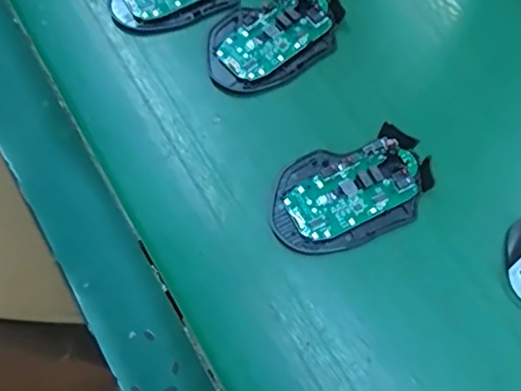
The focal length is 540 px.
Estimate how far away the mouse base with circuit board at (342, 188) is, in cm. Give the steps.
Edge pixels: (271, 225), (430, 160)
Real size ≈ 11.9 cm
Size in the image = √((430 - 271)² + (225 - 160)²) = 172 px
Depth = focal length × real size / size in the image = 540 × 11.9 / 172 = 37.4 cm
